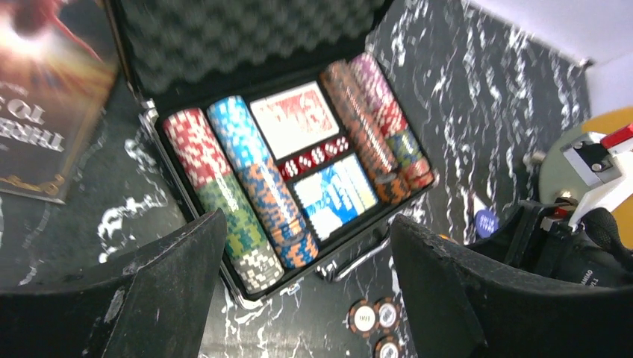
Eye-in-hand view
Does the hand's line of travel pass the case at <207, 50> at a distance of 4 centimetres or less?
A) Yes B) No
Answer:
B)
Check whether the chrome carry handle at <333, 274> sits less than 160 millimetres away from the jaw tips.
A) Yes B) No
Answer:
B)
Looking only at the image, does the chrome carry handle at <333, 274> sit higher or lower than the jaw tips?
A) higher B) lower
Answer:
B)
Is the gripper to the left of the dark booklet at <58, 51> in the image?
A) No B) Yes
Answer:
A)
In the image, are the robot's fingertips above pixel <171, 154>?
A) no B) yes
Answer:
A)
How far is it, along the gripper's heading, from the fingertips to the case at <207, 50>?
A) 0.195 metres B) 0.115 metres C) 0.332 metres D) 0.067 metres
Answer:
A)
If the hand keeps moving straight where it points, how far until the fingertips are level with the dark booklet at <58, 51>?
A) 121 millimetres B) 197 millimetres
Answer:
B)
